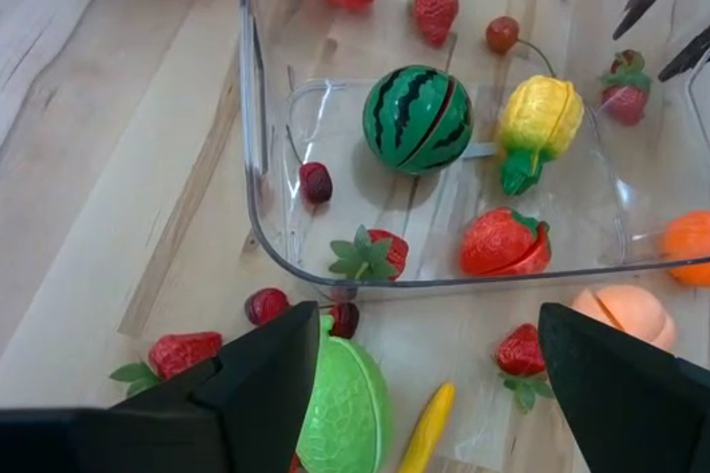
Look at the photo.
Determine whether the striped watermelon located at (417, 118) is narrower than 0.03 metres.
no
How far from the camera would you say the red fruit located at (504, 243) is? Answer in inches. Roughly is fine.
9 inches.
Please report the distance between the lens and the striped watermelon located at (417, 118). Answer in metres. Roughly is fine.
The camera is 0.23 metres from the striped watermelon located at (417, 118).
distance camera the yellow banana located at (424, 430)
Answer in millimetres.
The camera is 233 millimetres from the yellow banana located at (424, 430).
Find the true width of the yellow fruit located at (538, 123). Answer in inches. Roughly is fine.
Probably around 2 inches.
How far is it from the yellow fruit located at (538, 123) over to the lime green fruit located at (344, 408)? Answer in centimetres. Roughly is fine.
Around 20 centimetres.
